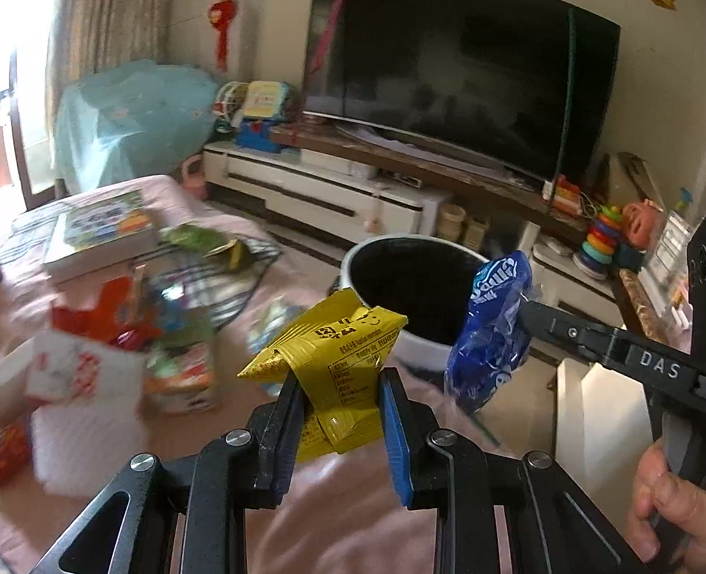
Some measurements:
How far from the camera would you say the white carton @ x=65, y=376 is? Use inches.
about 5.5 in
Please tell me whether the green wrapper @ x=196, y=239 or the white cabinet @ x=323, y=196 is farther from the camera.
the white cabinet
How far does the red packet @ x=101, y=312 lie from the point of view of this shot? Use inches.
about 8.0 in
